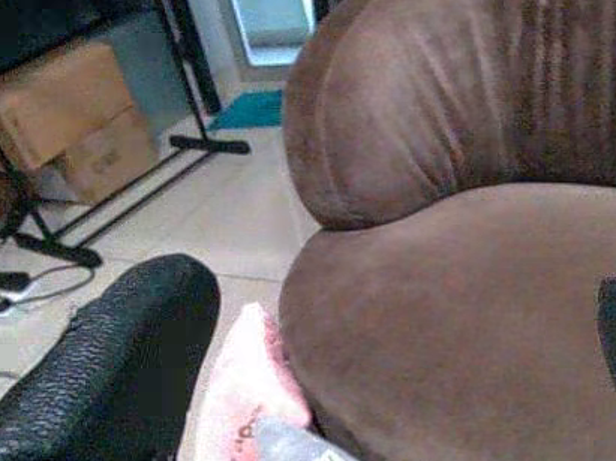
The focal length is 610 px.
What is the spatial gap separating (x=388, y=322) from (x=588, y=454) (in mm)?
245

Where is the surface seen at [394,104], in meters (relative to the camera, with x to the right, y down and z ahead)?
(0.119, -0.172, 0.832)

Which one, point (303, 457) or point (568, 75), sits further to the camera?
point (568, 75)

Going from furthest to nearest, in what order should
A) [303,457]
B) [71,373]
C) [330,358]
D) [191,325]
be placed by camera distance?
[330,358]
[303,457]
[191,325]
[71,373]

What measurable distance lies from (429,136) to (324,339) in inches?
13.26

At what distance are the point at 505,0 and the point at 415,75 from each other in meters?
0.159

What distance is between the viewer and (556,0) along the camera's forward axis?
2.598 ft

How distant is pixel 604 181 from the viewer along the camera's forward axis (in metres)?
0.831

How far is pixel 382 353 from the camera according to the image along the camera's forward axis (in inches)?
25.23

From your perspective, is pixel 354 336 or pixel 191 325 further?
pixel 354 336

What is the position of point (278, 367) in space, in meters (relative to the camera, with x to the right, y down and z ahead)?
(-0.036, 0.171, 0.763)

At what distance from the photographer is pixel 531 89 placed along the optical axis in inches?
32.58

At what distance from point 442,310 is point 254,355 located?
272 mm

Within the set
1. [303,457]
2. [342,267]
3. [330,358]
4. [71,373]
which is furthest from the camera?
[342,267]

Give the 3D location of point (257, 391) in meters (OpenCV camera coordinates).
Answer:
(-0.061, 0.197, 0.751)

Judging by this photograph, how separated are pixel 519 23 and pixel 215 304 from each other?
0.828 m

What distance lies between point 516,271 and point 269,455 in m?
0.333

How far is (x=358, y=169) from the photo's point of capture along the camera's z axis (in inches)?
32.77

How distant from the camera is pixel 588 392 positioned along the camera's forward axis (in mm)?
530

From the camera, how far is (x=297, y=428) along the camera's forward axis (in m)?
0.624

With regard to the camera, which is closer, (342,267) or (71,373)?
(71,373)

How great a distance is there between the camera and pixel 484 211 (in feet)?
2.710

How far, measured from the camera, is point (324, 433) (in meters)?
0.682
